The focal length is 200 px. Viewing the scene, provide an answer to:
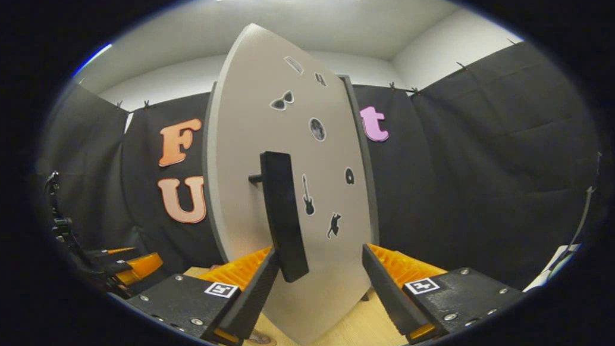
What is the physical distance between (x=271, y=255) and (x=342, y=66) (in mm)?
2194

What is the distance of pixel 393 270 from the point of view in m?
0.094

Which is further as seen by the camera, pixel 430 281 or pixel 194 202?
pixel 194 202

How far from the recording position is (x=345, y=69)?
5.777ft

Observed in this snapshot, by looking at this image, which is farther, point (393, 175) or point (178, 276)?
point (393, 175)

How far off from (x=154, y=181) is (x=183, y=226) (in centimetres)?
30.6

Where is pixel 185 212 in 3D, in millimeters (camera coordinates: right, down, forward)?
(-587, 209, 745)

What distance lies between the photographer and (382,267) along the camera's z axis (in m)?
0.098

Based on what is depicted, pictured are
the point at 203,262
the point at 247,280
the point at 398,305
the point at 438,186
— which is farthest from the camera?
the point at 438,186

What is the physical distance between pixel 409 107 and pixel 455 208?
0.836m

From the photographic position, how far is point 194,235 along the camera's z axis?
29.31 inches

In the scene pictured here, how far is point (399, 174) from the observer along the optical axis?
103.9 cm

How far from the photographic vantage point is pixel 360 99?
3.729 ft

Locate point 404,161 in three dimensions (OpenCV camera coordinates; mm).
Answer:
(596, -81, 1053)

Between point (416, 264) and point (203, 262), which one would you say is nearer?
point (416, 264)

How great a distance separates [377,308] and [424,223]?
741 mm

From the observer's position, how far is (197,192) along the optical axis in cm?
76.2

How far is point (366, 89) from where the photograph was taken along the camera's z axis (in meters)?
1.156

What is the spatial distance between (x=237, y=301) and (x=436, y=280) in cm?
9.7

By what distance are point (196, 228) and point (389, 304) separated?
0.916 m

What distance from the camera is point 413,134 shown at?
1.086 meters

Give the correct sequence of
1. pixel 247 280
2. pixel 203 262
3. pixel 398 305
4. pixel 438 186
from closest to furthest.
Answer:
pixel 398 305 < pixel 247 280 < pixel 203 262 < pixel 438 186

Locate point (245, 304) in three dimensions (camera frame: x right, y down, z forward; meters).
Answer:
(-0.030, 0.070, 0.064)
